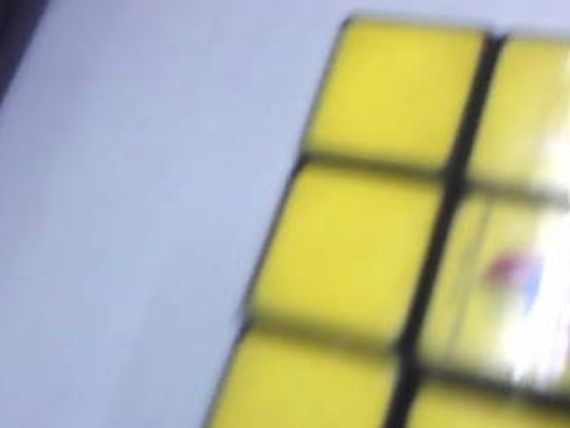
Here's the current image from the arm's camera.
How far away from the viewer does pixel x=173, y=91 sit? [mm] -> 175
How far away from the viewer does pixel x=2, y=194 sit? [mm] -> 179
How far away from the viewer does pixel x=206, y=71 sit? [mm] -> 174
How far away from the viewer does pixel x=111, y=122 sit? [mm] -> 177
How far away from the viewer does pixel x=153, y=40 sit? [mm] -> 182
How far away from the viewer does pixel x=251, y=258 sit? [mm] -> 154
